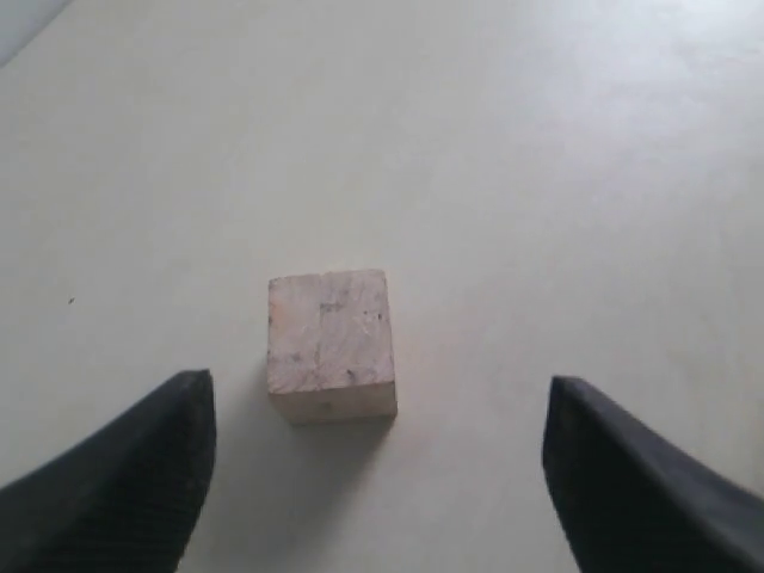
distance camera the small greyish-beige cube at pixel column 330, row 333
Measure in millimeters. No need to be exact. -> 183 mm
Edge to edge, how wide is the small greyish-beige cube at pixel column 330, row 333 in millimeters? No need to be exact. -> 37 mm
